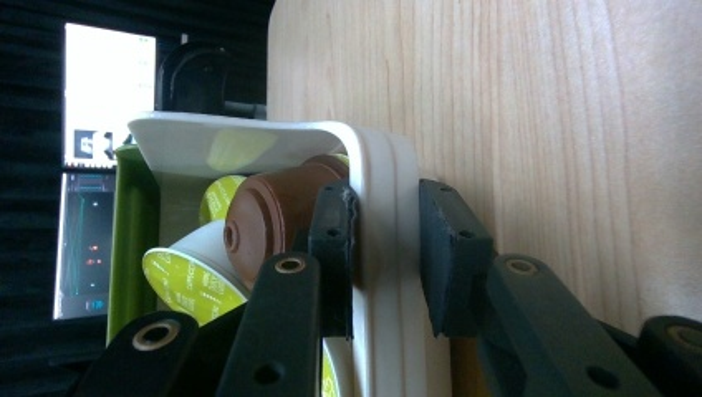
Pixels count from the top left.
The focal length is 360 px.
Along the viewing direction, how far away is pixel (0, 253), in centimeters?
About 151.8 cm.
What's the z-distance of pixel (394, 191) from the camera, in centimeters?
About 9.5 cm.
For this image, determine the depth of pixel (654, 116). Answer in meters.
About 0.088 m.
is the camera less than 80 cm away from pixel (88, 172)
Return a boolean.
False
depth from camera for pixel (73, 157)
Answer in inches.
About 59.7 in.
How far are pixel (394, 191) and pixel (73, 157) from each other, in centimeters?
About 186.3 cm.
